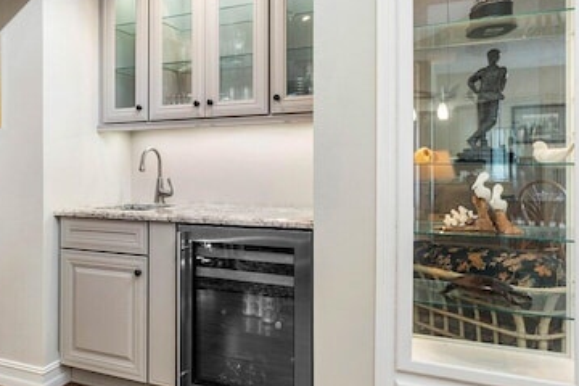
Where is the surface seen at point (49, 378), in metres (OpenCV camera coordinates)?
(-1.26, 0.97, 2.62)

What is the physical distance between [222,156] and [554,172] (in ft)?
5.56

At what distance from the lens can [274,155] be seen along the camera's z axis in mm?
2923

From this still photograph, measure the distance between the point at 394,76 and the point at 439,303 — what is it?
829 millimetres

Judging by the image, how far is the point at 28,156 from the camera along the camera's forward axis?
102 inches

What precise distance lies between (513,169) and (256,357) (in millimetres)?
1292

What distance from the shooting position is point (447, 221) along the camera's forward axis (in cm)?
200

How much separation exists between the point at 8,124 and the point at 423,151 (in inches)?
82.5

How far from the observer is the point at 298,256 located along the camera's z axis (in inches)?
88.3

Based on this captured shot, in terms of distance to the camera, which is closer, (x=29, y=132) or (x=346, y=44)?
(x=346, y=44)

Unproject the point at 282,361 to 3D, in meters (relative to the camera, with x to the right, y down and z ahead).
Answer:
(-0.04, 0.73, 2.32)

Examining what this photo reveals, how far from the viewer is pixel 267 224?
2.26m

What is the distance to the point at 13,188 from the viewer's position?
2628 millimetres

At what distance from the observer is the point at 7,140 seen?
8.65 feet

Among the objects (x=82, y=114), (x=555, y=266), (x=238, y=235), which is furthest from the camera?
(x=82, y=114)

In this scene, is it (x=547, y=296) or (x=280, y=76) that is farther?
(x=280, y=76)

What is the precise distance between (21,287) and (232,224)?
1268 mm

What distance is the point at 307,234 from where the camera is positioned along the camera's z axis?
2.21m

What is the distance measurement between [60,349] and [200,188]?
1.18m

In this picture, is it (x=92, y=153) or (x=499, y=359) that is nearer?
(x=499, y=359)

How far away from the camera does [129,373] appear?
2545 mm

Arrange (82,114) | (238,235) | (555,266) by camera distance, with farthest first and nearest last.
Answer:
(82,114) → (238,235) → (555,266)

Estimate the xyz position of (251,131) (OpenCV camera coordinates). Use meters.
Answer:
(-0.22, -0.35, 2.95)
